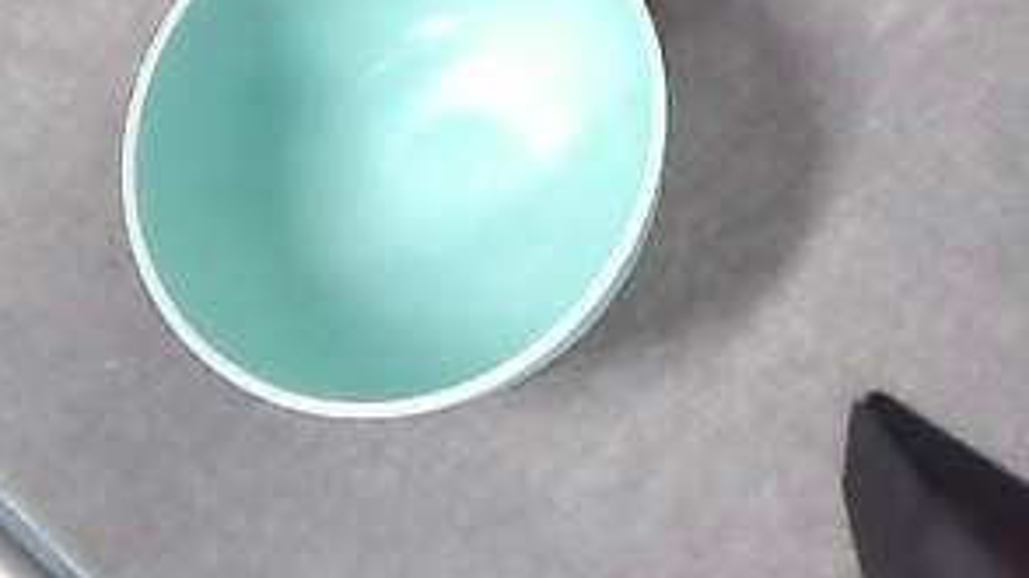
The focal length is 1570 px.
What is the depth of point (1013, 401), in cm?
32.1
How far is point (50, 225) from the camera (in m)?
0.412
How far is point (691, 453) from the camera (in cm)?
33.9
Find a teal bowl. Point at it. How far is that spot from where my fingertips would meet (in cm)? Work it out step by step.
Where the fingertips would meet: at (425, 451), depth ≈ 12.3 cm
Teal bowl: at (393, 131), depth ≈ 37.8 cm
Ahead = object depth - fingertip depth = 37.8 - 12.3 = 25.5 cm
Right of the fingertips ≈ -0.6 cm
Down from the fingertips ≈ -1.6 cm
Total distance = sqrt(ahead^2 + right^2 + down^2) = sqrt(25.5^2 + (-0.6)^2 + (-1.6)^2) = 25.6 cm
